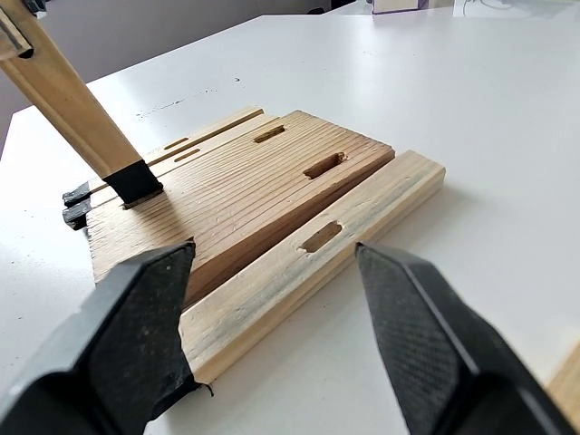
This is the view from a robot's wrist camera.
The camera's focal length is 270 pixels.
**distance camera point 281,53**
Around 52.7 centimetres.

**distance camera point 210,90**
Around 46.7 centimetres.

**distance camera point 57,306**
Around 20.2 centimetres.

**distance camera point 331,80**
Around 38.8 centimetres.

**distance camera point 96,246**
Around 19.9 centimetres.

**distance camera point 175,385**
Around 12.7 centimetres.

